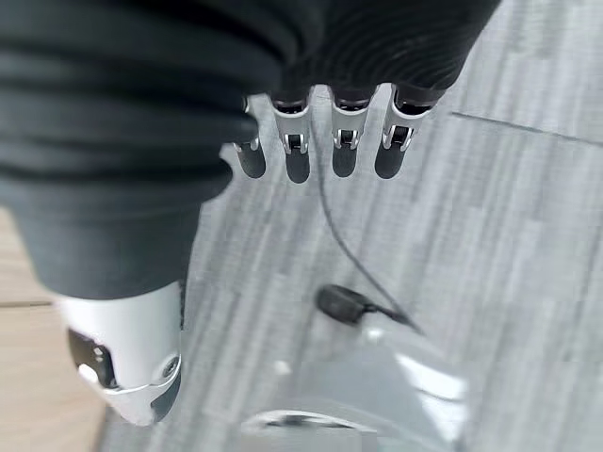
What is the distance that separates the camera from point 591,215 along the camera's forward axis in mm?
559

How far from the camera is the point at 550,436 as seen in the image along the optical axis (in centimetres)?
52.9

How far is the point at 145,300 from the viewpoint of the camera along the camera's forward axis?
6.5 centimetres

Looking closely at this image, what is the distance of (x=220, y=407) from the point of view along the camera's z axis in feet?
2.047

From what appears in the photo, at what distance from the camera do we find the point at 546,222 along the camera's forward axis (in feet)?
1.873

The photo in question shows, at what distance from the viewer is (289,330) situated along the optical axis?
624 millimetres

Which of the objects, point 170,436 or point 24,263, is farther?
point 170,436

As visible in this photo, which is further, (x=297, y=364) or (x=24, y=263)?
(x=297, y=364)

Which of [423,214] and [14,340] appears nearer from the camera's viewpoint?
[14,340]

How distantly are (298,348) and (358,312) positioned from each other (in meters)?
0.152

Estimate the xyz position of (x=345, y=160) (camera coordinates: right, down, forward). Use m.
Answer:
(0.035, -0.049, 0.183)

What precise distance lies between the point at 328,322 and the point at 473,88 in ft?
1.885

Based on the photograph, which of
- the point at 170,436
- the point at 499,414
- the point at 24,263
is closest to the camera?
the point at 24,263

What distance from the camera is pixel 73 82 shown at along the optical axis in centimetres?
4.1

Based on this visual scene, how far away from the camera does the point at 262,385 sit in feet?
2.026

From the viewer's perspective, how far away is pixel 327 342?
609mm

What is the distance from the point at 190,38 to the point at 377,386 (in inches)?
10.38

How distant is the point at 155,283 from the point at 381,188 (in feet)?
2.036

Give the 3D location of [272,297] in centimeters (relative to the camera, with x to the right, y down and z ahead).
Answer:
(-3.5, 12.6, 63.7)

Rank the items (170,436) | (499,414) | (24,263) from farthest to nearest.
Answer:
(170,436) > (499,414) > (24,263)

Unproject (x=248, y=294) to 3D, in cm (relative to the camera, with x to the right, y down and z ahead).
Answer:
(-8.9, 12.1, 64.5)

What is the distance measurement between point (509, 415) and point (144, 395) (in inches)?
27.71

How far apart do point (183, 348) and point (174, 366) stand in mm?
632
